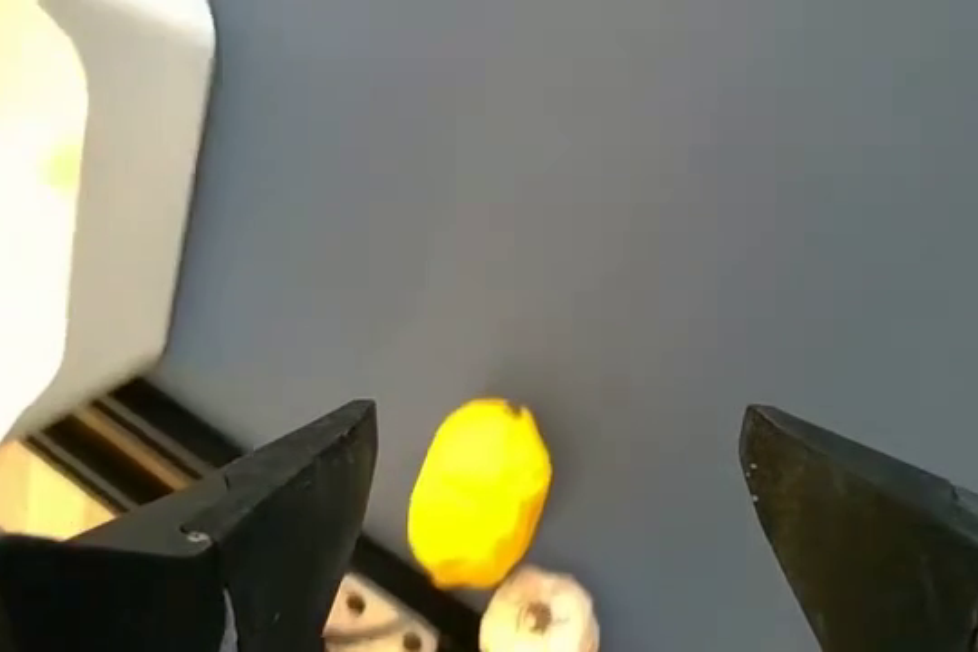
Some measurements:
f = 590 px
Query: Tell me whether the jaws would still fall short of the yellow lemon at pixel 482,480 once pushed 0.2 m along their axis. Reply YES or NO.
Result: NO
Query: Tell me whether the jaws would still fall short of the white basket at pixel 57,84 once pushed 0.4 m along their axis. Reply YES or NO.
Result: NO
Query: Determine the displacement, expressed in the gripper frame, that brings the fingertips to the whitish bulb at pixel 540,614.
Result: right 0.008 m; down 0.111 m; forward 0.066 m
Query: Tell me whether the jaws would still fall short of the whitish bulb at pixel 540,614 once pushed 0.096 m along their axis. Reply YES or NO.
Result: NO
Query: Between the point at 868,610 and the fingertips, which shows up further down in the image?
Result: the point at 868,610
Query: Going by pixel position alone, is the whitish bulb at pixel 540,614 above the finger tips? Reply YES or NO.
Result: NO
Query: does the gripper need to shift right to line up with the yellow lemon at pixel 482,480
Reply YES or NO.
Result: NO
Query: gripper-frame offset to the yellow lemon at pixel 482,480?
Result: left 0.013 m; down 0.059 m; forward 0.072 m
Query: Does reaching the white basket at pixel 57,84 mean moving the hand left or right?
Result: left
